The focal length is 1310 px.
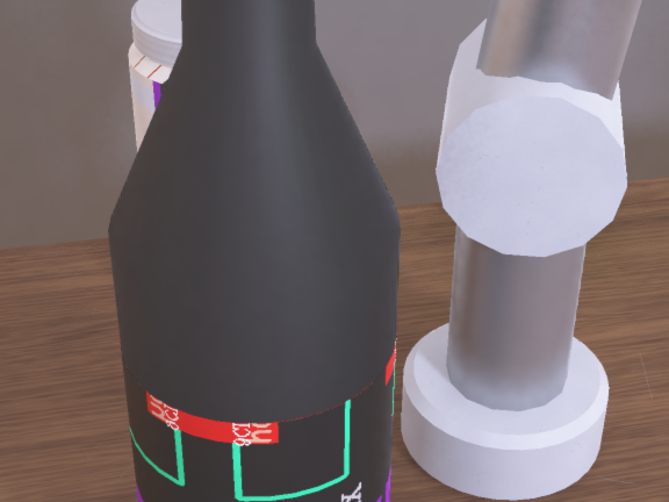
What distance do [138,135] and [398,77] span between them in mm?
440

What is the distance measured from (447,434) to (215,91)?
238mm

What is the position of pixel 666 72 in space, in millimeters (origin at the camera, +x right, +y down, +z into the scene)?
(258, -139, 1008)

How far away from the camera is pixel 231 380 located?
326mm

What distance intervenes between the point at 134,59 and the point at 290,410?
0.24m

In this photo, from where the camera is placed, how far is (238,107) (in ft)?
1.00

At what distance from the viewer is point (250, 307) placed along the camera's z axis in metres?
0.31

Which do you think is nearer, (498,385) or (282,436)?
(282,436)

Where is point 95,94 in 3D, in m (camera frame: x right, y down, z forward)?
(-0.166, -0.109, 0.922)

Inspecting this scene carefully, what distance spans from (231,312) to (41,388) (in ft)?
0.92

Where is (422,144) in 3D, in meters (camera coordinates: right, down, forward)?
(0.067, -0.081, 1.000)

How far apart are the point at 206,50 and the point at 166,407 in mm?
96

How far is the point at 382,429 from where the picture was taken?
36.5 centimetres

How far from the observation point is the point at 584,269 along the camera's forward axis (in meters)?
0.65

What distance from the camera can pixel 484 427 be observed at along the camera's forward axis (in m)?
0.50

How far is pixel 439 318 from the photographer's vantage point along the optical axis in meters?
0.61

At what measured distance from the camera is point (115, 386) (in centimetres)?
57.3

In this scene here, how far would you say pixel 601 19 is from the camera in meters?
0.41

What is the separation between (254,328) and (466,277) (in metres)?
0.18
